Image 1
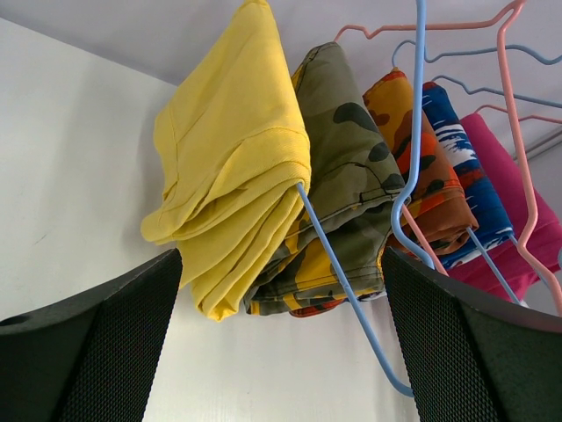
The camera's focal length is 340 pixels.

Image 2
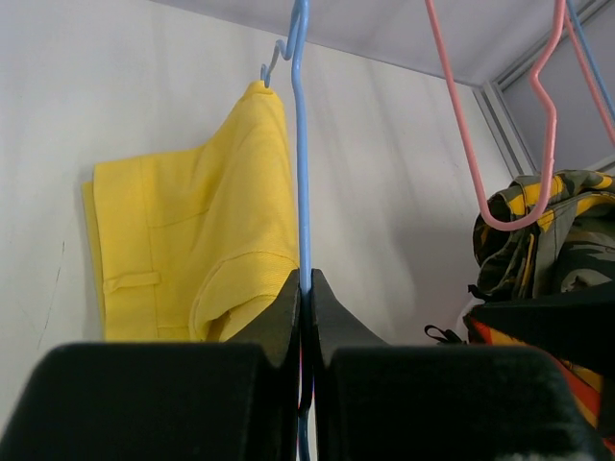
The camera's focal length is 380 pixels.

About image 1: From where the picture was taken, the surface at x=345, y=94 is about 347 mm away.
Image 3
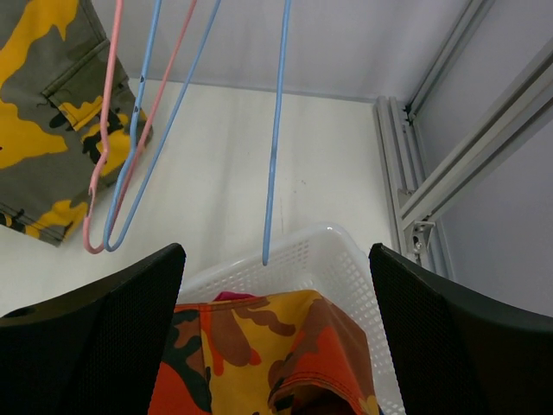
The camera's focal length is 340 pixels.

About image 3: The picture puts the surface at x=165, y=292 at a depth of 127 mm.
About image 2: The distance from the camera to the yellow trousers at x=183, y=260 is 371 mm.
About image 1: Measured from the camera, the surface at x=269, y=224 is 279 mm away.
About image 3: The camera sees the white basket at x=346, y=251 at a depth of 468 mm.
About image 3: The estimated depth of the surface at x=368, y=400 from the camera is 290 mm.
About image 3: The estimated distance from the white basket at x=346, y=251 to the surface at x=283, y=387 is 242 mm.
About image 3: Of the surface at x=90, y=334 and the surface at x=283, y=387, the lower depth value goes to the surface at x=90, y=334.
